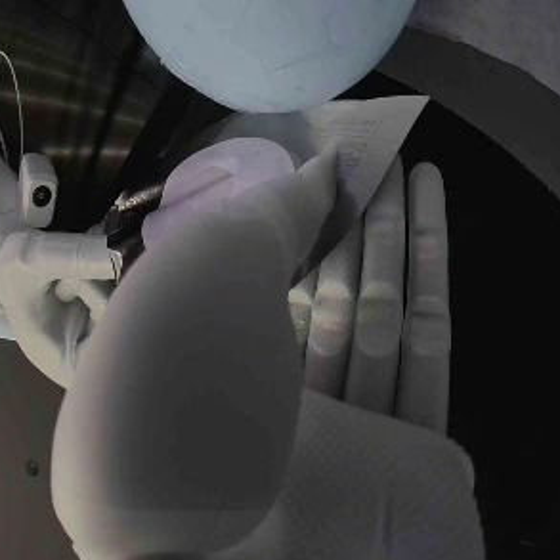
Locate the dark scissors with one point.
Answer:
[132, 205]

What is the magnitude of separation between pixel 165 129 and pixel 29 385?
51.41 inches

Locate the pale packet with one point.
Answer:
[366,142]

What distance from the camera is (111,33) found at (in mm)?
731

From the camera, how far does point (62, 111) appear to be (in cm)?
76.4

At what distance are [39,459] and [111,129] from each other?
1334mm

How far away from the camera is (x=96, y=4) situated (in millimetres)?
629

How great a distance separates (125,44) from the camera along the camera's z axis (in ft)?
2.591

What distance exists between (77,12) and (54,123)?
40.0cm

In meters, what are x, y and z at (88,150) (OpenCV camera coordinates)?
(-0.879, -0.480, 0.930)

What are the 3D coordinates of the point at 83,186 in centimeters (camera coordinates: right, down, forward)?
(-95.1, -35.9, 99.3)

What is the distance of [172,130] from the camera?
3.669 feet

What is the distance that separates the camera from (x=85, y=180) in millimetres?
987

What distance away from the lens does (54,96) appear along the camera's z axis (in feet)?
2.330

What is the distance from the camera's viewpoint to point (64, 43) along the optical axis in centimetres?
62.9
